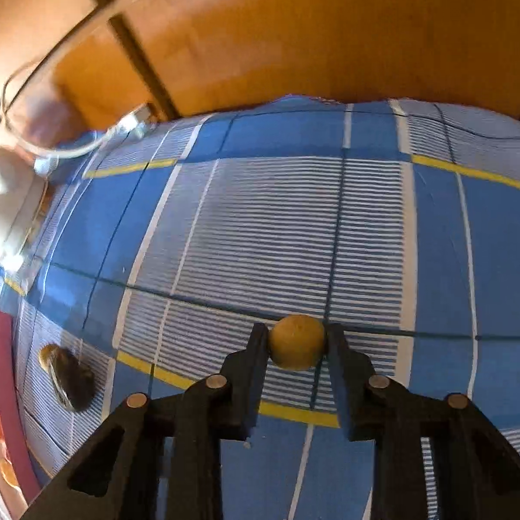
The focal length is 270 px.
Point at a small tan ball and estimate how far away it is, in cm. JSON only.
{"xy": [297, 341], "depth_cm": 10.8}
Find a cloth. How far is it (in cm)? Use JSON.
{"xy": [518, 261], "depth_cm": 11.6}
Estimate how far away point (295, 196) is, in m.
0.16
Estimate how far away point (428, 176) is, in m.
0.15
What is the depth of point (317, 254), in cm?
14.0
